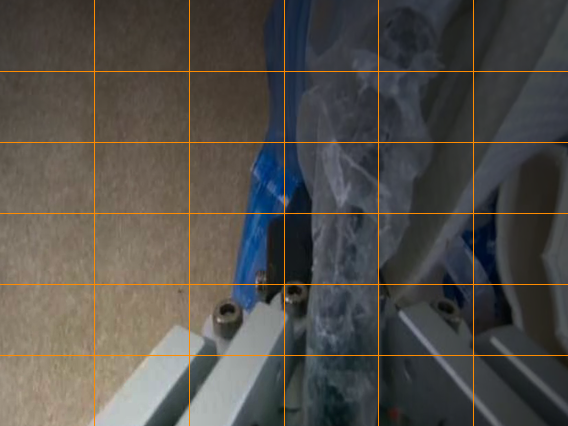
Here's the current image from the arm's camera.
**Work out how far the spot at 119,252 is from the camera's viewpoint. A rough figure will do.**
roughly 42 centimetres

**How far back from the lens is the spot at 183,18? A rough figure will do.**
roughly 51 centimetres

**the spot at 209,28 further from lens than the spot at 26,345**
yes

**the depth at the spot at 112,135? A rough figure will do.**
roughly 45 centimetres

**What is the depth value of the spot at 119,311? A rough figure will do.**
roughly 40 centimetres

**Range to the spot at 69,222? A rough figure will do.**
roughly 42 centimetres

